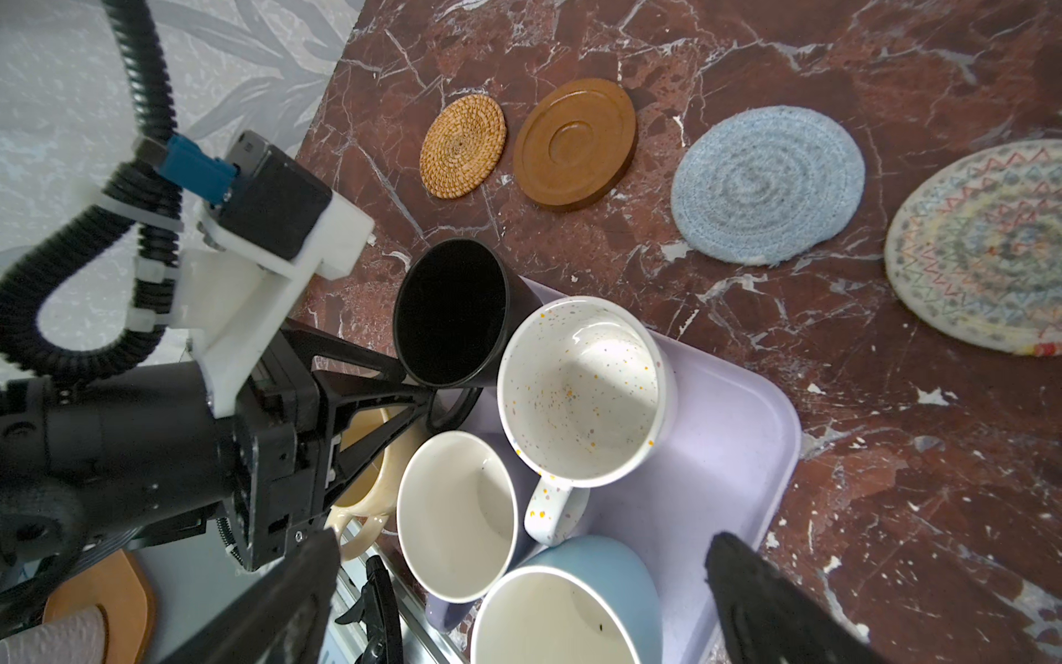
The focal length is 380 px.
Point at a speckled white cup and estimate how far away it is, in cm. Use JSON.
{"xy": [588, 393], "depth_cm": 27.9}
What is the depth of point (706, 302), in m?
0.26
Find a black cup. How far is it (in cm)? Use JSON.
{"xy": [466, 286], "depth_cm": 26.8}
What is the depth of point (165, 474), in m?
0.14
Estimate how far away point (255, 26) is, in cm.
50.6
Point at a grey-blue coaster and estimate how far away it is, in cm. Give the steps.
Location: (769, 178)
Edges: (732, 117), (800, 252)
Size in pixels = √((800 - 732)² + (252 - 117)²) = 151 px
True size ≈ 10.3 cm
Depth = focal length × true size / size in pixels = 380 × 10.3 / 151 = 25.9 cm
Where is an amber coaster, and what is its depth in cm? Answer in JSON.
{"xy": [577, 136], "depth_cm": 32.3}
